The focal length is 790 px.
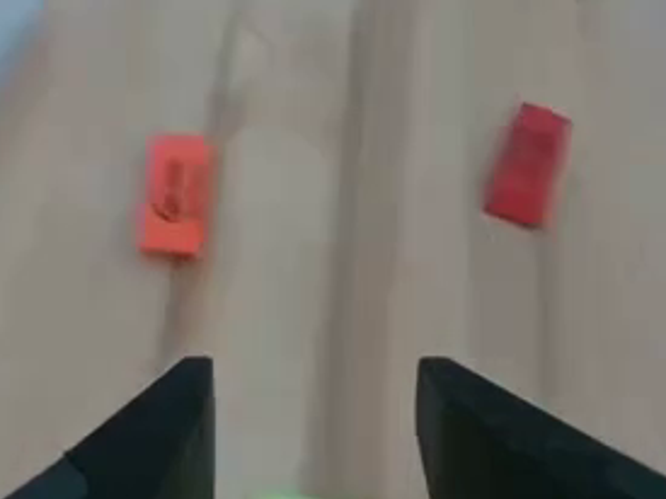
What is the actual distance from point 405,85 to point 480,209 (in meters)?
0.06

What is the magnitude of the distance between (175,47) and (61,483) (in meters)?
0.24

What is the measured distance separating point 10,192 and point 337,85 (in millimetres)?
122

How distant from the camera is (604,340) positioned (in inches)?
10.04

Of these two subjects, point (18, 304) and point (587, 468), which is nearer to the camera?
point (587, 468)

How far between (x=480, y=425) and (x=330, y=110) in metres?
0.21

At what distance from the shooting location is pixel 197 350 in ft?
0.74

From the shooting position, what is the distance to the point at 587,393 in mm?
244

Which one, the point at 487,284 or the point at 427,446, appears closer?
the point at 427,446

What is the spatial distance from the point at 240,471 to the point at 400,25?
0.19 meters

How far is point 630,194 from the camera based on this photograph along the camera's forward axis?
29.0 centimetres

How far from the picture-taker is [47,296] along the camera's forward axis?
22.3 centimetres

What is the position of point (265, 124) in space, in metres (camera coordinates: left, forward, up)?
(0.024, 0.274, 0.043)

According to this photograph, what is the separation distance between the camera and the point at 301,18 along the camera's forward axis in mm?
305

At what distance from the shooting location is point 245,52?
0.29m

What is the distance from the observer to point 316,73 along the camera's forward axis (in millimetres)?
292

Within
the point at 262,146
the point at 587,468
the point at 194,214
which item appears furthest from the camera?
the point at 262,146

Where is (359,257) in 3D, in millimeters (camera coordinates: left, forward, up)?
(-8, 253, -3)

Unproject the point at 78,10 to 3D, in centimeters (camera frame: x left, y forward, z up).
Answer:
(9.5, 28.5, 8.9)

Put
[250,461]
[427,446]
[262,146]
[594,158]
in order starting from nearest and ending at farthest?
1. [427,446]
2. [250,461]
3. [262,146]
4. [594,158]

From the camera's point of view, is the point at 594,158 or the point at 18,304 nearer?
the point at 18,304

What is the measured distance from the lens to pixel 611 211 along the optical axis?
28.4cm

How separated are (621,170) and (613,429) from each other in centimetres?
10.1
